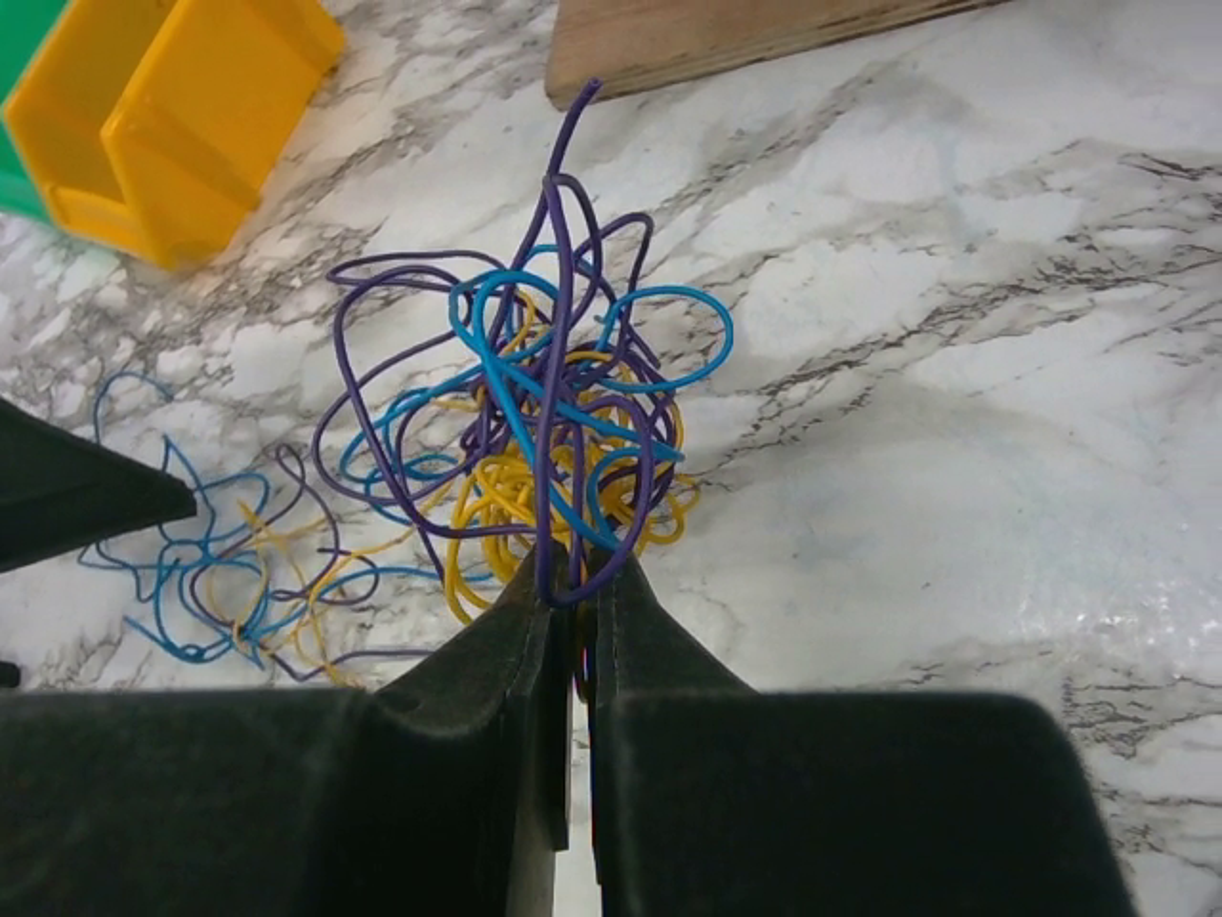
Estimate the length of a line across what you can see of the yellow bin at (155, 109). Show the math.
Actual size ~ 13.3 cm
Edge pixels: (49, 37), (275, 161)
Apparent size = sqrt((275 - 49)**2 + (161 - 37)**2) = 258 px
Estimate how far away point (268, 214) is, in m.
0.403
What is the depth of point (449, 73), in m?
0.375
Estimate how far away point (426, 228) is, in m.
0.343
